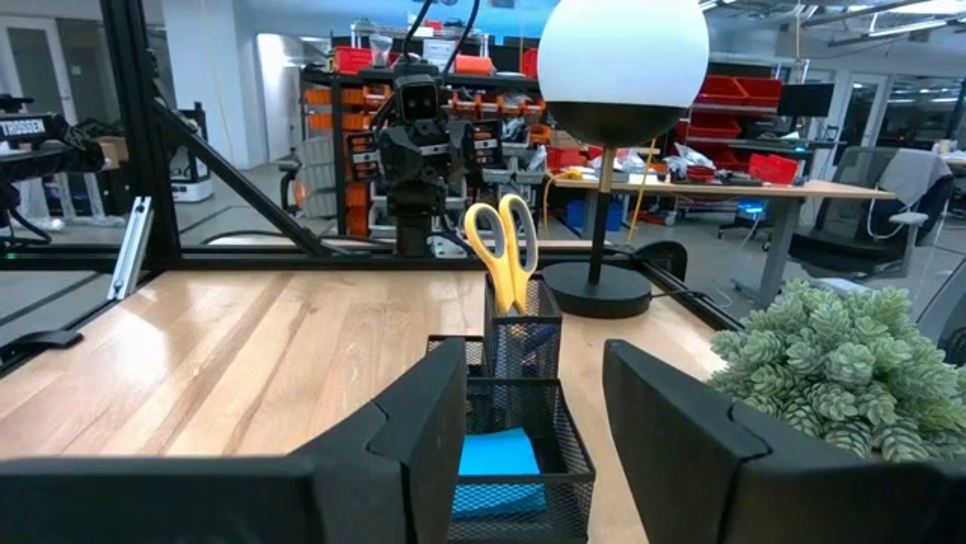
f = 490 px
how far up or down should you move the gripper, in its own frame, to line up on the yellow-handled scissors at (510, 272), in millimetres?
down 80 mm
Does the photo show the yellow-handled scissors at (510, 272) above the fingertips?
yes
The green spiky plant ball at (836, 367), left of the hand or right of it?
right
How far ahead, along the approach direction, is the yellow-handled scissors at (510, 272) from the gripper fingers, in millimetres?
274 mm
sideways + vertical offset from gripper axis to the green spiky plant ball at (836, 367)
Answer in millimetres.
right 179 mm, down 82 mm
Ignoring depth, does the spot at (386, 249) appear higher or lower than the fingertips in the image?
higher
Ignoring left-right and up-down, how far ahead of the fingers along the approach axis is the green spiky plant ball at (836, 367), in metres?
0.130 m
